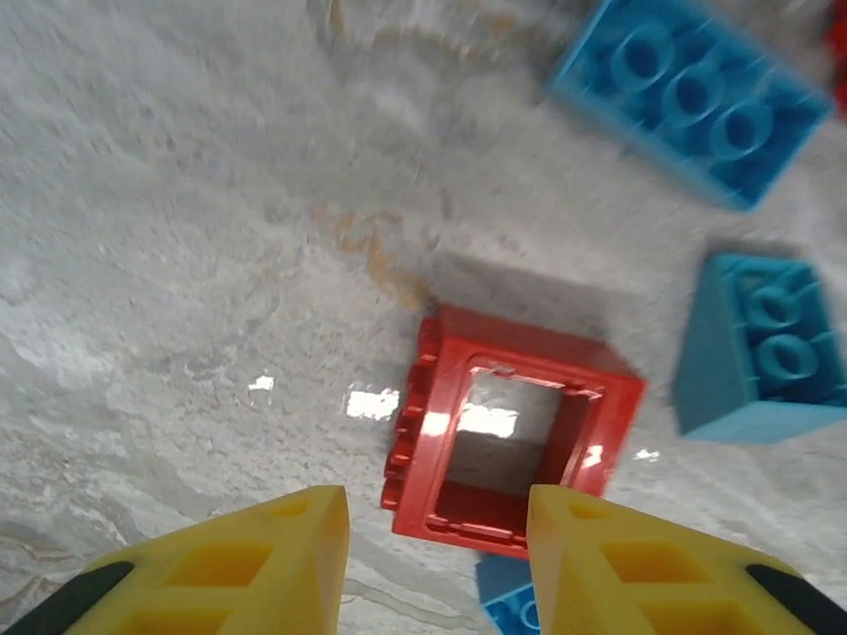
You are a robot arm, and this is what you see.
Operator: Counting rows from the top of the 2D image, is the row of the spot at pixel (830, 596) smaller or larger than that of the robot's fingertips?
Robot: The row number is larger for the spot at pixel (830, 596).
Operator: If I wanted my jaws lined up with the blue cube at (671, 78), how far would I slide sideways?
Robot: Something like 0.058 m to the right.
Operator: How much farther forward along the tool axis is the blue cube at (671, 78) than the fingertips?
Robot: About 0.073 m along the axis.
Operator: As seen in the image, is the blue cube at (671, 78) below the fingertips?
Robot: No.
